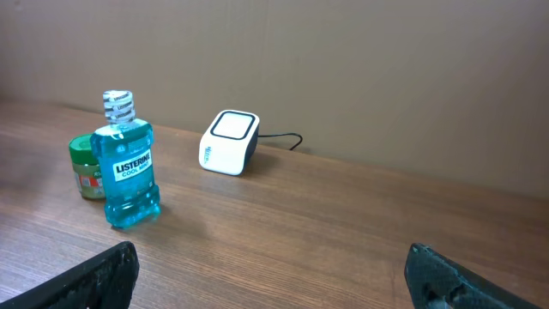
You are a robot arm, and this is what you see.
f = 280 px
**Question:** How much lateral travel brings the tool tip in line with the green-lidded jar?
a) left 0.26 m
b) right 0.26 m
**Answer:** a) left 0.26 m

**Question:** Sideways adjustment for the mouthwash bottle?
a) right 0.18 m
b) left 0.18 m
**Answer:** b) left 0.18 m

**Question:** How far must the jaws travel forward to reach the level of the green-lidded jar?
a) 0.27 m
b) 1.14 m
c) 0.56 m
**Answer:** a) 0.27 m

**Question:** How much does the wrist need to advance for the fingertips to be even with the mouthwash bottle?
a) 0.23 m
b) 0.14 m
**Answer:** a) 0.23 m

